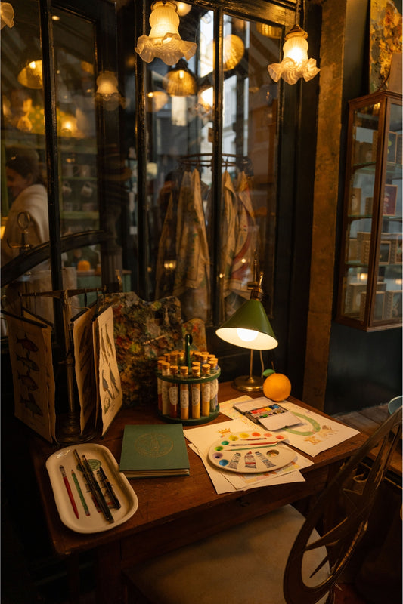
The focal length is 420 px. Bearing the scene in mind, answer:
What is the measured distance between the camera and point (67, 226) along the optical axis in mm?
3377

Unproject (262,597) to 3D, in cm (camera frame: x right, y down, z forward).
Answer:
(17, 81, 113)

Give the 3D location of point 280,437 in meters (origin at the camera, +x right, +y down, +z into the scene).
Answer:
(0.27, 0.47, 1.44)

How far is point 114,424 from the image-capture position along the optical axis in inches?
58.9

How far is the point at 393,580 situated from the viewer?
1733 mm

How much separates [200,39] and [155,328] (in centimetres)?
132

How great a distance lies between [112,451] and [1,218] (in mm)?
1879

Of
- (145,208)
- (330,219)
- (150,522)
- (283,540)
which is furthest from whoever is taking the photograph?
(330,219)

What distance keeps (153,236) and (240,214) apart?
103cm

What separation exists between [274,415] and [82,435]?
70cm

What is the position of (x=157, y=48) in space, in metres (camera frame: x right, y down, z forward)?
(-0.14, -0.82, 1.34)

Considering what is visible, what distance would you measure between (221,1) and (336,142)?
0.80m

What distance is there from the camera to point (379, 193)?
6.61 ft

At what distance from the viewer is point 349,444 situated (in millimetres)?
1424

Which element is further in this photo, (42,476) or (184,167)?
(184,167)

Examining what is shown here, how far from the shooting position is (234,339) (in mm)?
1767

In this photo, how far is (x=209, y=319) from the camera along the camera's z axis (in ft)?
6.60

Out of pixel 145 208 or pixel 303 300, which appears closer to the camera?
pixel 145 208

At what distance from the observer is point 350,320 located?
209cm

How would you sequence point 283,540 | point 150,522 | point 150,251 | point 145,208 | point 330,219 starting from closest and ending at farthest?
1. point 150,522
2. point 283,540
3. point 145,208
4. point 330,219
5. point 150,251

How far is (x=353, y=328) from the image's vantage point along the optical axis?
2.13 meters

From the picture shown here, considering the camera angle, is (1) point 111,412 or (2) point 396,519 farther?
(2) point 396,519

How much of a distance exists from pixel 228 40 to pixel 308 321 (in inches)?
56.7
